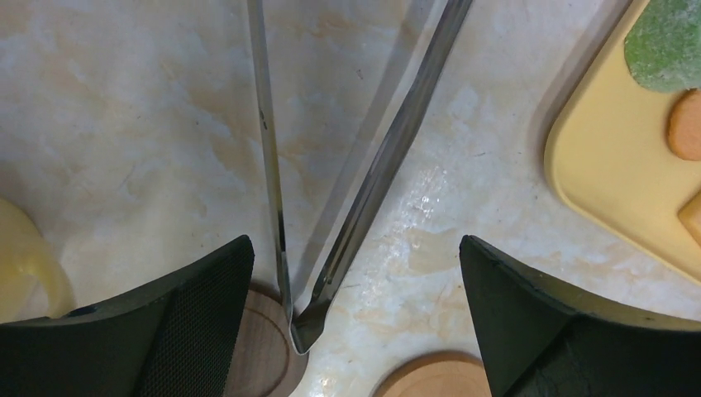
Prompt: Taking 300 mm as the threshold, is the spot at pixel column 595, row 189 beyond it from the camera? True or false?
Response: false

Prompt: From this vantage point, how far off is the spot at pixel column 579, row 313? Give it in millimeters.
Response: 73

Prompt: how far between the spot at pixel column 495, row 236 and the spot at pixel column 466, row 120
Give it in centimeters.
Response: 7

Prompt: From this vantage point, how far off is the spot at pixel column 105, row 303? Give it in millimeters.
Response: 79

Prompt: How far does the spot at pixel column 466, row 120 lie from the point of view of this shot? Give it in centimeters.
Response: 18

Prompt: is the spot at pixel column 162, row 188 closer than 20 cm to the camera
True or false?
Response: true

